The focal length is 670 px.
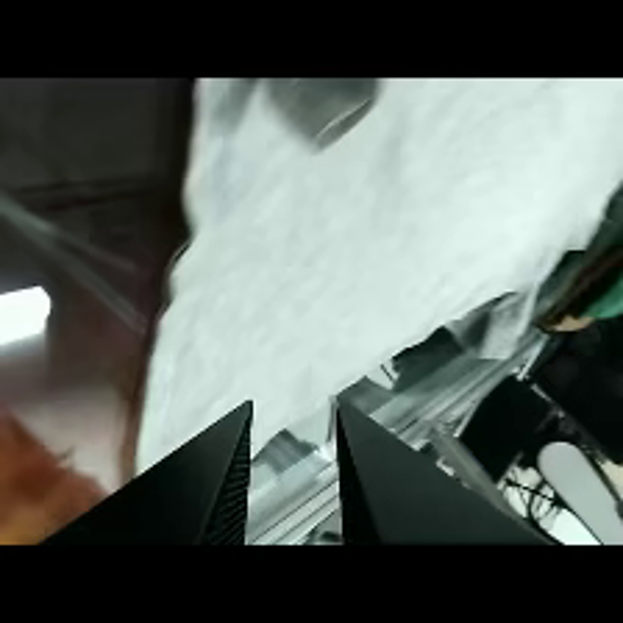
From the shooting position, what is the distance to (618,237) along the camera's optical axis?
0.909 meters

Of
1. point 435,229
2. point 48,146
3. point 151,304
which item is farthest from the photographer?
point 435,229

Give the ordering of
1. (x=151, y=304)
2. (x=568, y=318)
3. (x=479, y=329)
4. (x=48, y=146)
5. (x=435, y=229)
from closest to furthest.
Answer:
1. (x=48, y=146)
2. (x=151, y=304)
3. (x=435, y=229)
4. (x=479, y=329)
5. (x=568, y=318)

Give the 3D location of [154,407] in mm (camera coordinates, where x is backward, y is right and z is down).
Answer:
(-327, -67, 42)

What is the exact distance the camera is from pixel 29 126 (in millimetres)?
186

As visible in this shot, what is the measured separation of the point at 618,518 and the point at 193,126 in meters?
0.705

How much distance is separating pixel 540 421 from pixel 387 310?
0.406 meters

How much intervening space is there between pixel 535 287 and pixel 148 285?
24.24 inches

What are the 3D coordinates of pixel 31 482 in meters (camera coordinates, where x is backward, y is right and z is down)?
(-0.291, -0.113, 0.070)

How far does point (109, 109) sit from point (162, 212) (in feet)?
0.167

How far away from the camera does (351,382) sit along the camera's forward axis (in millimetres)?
518

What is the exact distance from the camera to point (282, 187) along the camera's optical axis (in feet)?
0.954

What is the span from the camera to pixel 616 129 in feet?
2.023

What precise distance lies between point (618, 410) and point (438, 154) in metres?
1.505

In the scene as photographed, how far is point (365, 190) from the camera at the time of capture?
1.137 ft

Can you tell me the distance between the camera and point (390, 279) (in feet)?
1.463

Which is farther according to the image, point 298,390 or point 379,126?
point 298,390

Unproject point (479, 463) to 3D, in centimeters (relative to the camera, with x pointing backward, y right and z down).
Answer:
(-82.9, 23.5, 17.5)

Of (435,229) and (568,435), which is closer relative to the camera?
(435,229)

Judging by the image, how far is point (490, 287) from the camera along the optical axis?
2.098 feet

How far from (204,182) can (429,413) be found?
0.510 m

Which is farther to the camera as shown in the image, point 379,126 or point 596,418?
point 596,418

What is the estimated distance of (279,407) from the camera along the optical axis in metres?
0.443
